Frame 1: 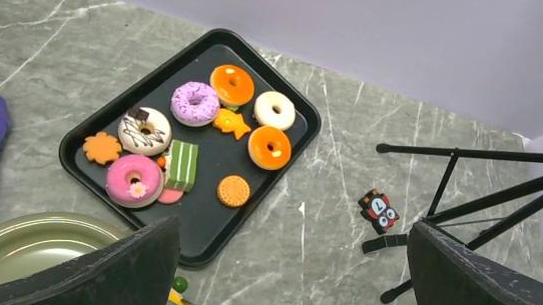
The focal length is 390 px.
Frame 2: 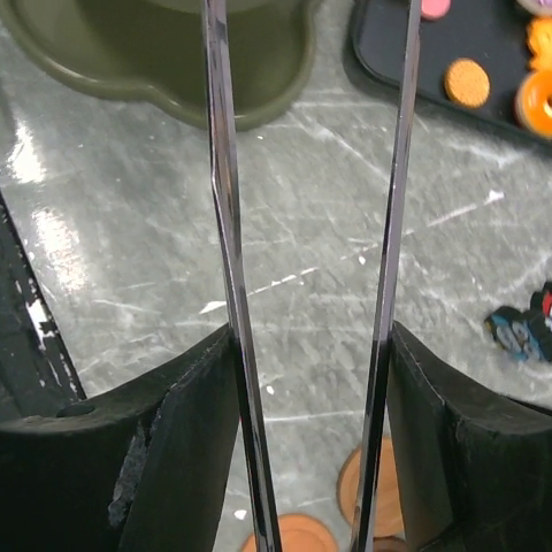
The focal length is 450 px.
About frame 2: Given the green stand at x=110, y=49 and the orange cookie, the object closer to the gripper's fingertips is the green stand.
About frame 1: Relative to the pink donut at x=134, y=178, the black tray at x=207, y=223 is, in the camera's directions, 8 cm right, 6 cm down and 4 cm forward.
